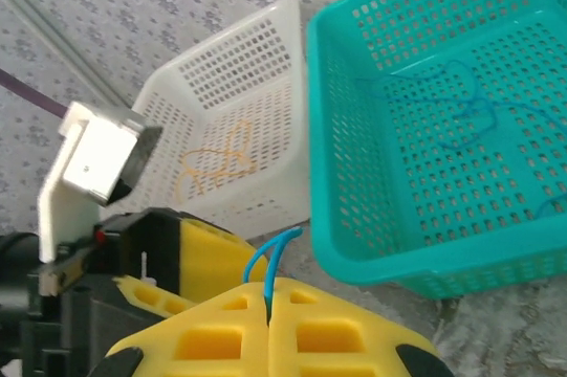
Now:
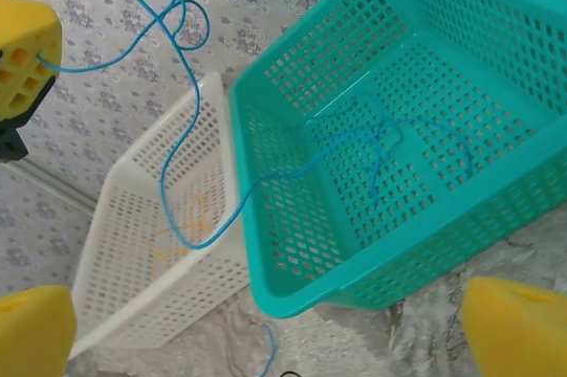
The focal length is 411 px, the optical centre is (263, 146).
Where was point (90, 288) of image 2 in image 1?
hidden
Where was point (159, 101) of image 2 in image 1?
[220, 14]
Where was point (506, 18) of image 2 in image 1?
out of view
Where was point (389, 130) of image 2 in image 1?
[481, 111]
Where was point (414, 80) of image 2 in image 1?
[524, 63]
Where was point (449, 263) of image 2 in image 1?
[533, 276]
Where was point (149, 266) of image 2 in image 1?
[173, 182]
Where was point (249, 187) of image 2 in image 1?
[323, 130]
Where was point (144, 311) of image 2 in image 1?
hidden
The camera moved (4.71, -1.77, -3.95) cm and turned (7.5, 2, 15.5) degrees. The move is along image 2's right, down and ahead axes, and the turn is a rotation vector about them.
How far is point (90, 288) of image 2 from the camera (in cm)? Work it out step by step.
In image 1: hidden, so can't triangulate
Depth by eye ≈ 49.0 cm
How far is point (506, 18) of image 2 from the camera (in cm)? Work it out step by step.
In image 1: out of view, so can't triangulate
Depth by eye ≈ 29.5 cm
